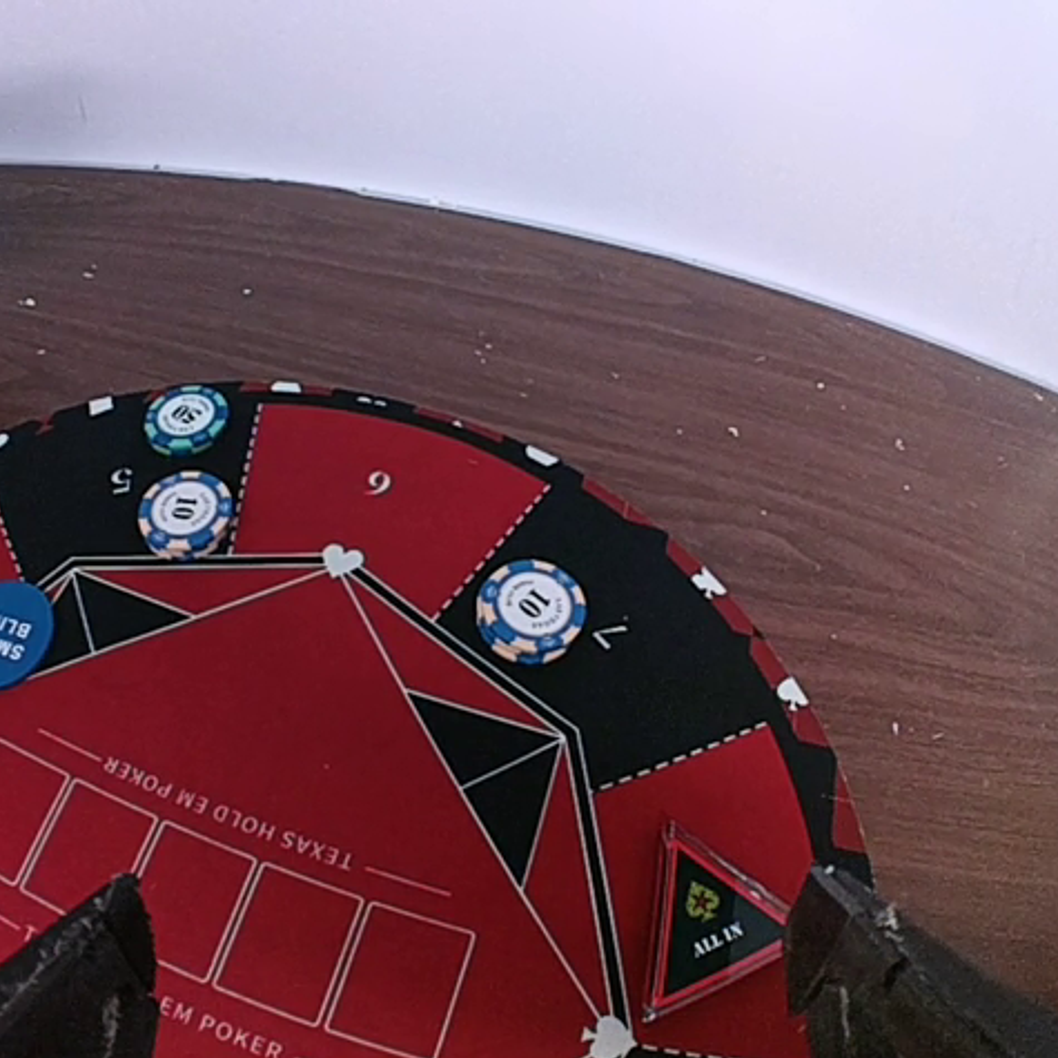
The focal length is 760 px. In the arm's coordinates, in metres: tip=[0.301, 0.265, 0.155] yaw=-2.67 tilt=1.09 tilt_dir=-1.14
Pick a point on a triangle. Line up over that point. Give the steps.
Triangle: at (506, 800)
Where the gripper would land: (436, 996)
Gap right in the image ≈ 0.023 m
Gap up in the image ≈ 0.067 m
Image right, in the arm's axes = (cos(yaw), sin(yaw)) = (cos(-2.67), sin(-2.67)) = (-0.891, -0.454)
Image up, in the arm's axes = (-sin(yaw), cos(yaw)) = (0.454, -0.891)
Move = gap right × image right + gap up × image up = 0.023 × (-0.891, -0.454) + 0.067 × (0.454, -0.891) = (0.010, -0.070) m
New position = tip + move = (0.301, 0.265) + (0.010, -0.070) = (0.311, 0.195) m
Distance to move = √(0.010² + (-0.070)²) = 0.071 m
Already lined up (within 0.02 m)? 0.071 ≥ 0.02, so no
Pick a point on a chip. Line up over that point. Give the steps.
Chip: at (531, 606)
Where the gripper would land: (436, 996)
Gap right in the image ≈ 0.033 m
Gap up in the image ≈ 0.140 m
Image right, in the arm's axes = (cos(yaw), sin(yaw)) = (cos(-2.67), sin(-2.67)) = (-0.891, -0.454)
Image up, in the arm's axes = (-sin(yaw), cos(yaw)) = (0.454, -0.891)
Move = gap right × image right + gap up × image up = 0.033 × (-0.891, -0.454) + 0.140 × (0.454, -0.891) = (0.034, -0.140) m
New position = tip + move = (0.301, 0.265) + (0.034, -0.140) = (0.335, 0.125) m
Distance to move = √(0.034² + (-0.140)²) = 0.144 m
Already lined up (within 0.02 m)? 0.144 ≥ 0.02, so no
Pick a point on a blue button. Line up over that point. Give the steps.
Blue button: at (1, 633)
Where the gripper would land: (436, 996)
Gap right in the image ≈ -0.175 m
Gap up in the image ≈ 0.115 m
Image right, in the arm's axes = (cos(yaw), sin(yaw)) = (cos(-2.67), sin(-2.67)) = (-0.891, -0.454)
Image up, in the arm's axes = (-sin(yaw), cos(yaw)) = (0.454, -0.891)
Move = gap right × image right + gap up × image up = -0.175 × (-0.891, -0.454) + 0.115 × (0.454, -0.891) = (0.208, -0.023) m
New position = tip + move = (0.301, 0.265) + (0.208, -0.023) = (0.509, 0.242) m
Distance to move = √(0.208² + (-0.023)²) = 0.209 m
Already lined up (within 0.02 m)? 0.209 ≥ 0.02, so no
